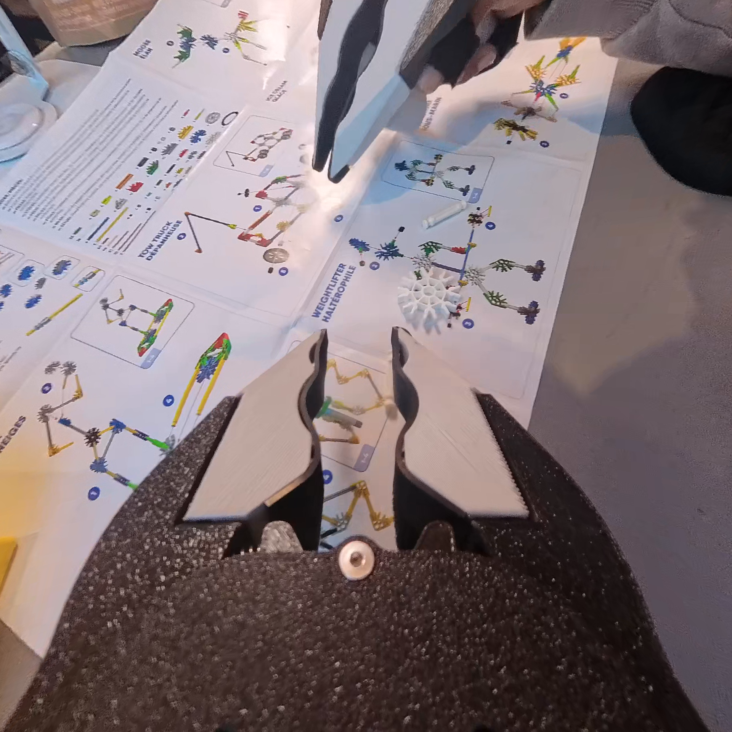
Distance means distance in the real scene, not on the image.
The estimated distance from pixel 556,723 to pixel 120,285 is 28.2 cm.
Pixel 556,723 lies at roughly 3.7 cm from the camera.
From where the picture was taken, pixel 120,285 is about 21.5 cm away.
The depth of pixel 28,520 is 16.2 cm.
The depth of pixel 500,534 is 6.0 cm.
